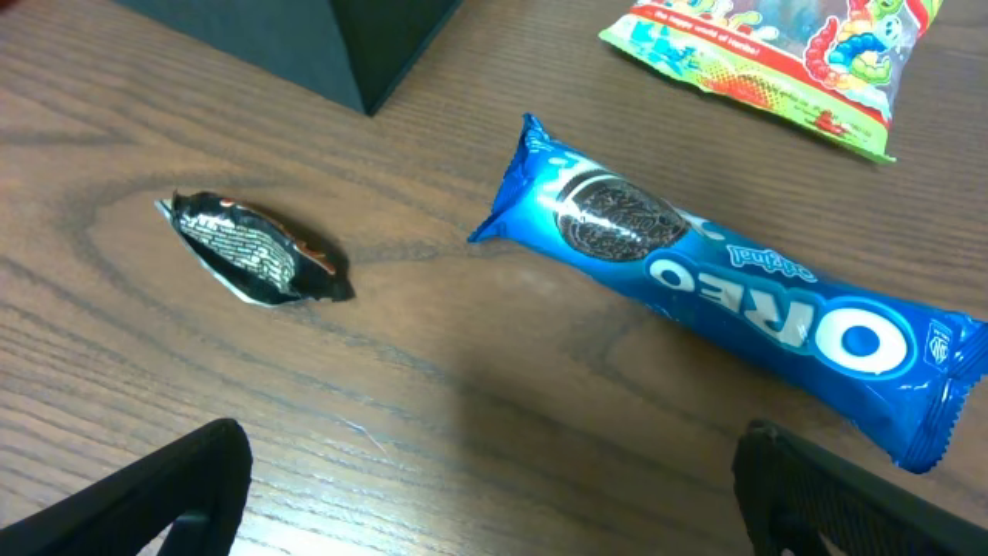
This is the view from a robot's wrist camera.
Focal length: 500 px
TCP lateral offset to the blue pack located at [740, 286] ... Right: 8 cm.
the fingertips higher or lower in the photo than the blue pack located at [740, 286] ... Lower.
